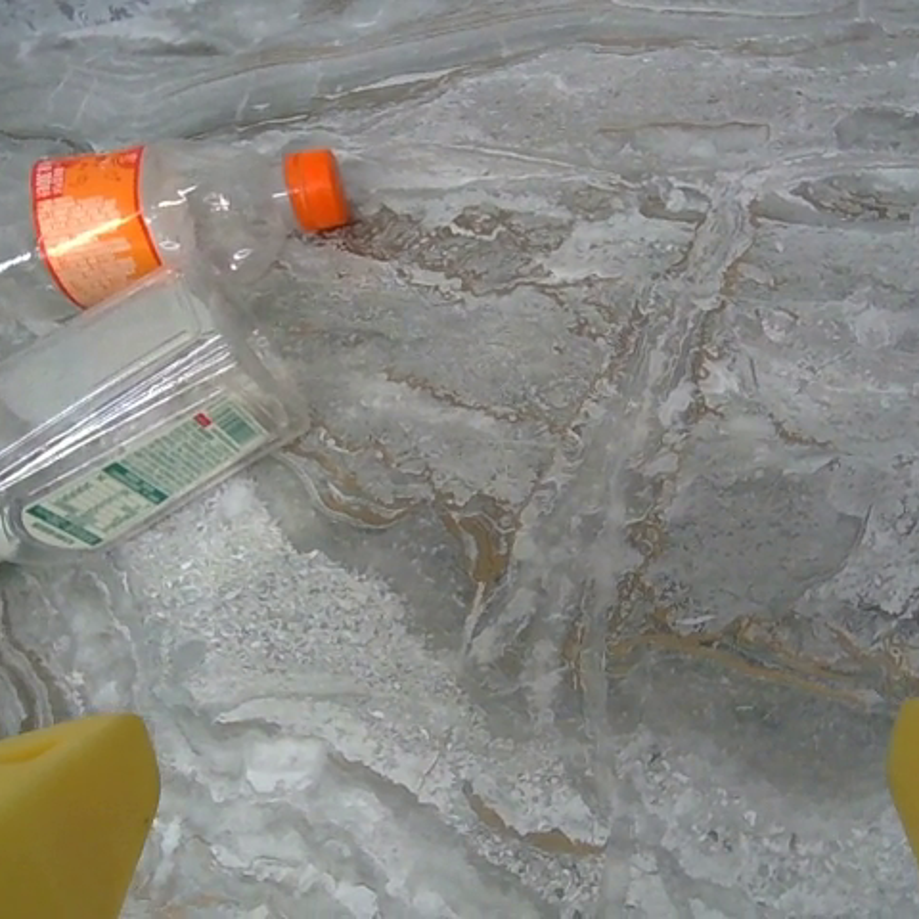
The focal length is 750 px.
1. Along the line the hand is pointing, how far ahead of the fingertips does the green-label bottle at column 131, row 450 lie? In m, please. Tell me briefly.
0.137 m more.
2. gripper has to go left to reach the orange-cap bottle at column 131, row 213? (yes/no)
yes
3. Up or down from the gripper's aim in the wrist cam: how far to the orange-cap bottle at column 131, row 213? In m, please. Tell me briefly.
You need 0.037 m up.
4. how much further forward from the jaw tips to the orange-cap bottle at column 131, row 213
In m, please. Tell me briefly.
The orange-cap bottle at column 131, row 213 is 0.221 m ahead.
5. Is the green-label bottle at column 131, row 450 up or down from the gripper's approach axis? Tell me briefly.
It's down in the gripper's frame.
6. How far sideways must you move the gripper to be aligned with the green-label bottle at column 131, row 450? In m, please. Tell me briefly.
0.117 m to the left or so.
